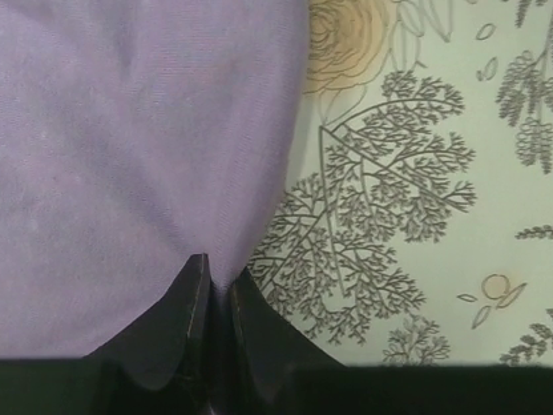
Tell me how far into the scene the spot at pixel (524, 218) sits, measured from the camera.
15.4 centimeters
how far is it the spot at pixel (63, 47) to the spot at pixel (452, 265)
13.1 centimeters
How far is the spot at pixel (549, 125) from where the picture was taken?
15.3 centimeters
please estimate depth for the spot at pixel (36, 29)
14.9 centimeters
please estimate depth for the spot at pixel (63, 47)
14.9 centimeters
